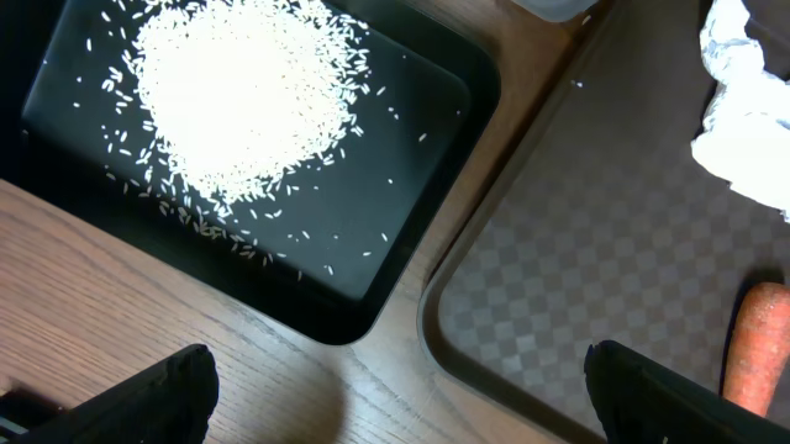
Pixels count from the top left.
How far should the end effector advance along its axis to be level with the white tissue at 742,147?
0.168 m
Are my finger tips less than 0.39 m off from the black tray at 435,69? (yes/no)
yes
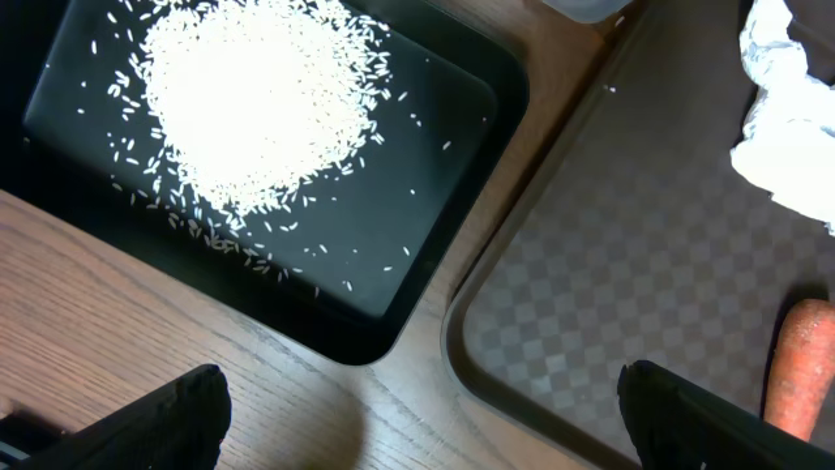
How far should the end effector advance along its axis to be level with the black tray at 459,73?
0.193 m
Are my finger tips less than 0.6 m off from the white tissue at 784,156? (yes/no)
yes
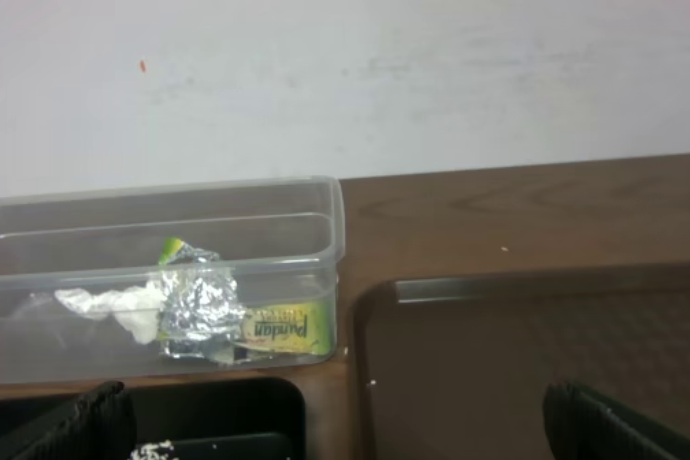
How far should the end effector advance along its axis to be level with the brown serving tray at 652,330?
0.202 m
